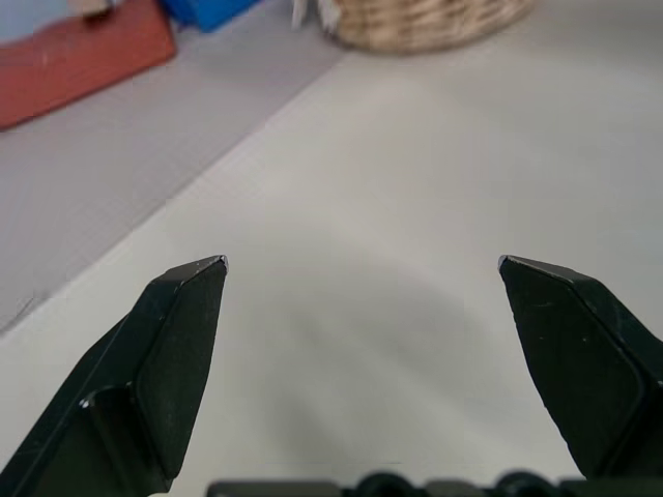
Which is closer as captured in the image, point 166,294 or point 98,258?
point 166,294

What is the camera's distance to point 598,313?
69 mm

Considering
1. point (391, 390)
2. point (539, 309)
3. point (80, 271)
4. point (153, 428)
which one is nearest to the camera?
point (153, 428)

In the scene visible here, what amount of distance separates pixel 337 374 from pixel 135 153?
0.936ft

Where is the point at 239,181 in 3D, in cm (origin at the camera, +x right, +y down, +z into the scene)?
(-6.7, -5.1, 30.4)

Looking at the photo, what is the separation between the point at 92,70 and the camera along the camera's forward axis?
403mm

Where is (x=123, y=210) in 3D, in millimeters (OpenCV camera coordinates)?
(-161, -31, 318)

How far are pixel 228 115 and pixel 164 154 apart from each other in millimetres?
64

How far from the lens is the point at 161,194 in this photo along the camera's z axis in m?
0.319

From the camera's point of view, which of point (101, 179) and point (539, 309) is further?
point (101, 179)

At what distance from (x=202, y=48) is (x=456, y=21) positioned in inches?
10.85

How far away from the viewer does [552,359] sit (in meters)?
0.080

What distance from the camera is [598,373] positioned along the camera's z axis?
6.7 centimetres

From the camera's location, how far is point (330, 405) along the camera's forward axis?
0.173 m

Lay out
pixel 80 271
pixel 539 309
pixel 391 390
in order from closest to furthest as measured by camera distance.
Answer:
pixel 539 309 → pixel 391 390 → pixel 80 271

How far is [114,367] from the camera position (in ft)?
0.198

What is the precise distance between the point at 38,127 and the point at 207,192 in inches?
10.39

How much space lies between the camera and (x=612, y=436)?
64 mm

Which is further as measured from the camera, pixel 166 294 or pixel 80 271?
pixel 80 271

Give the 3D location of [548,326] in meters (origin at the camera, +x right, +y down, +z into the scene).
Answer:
(0.044, 0.015, 0.082)

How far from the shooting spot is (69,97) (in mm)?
419

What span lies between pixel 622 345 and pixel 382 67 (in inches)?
12.68
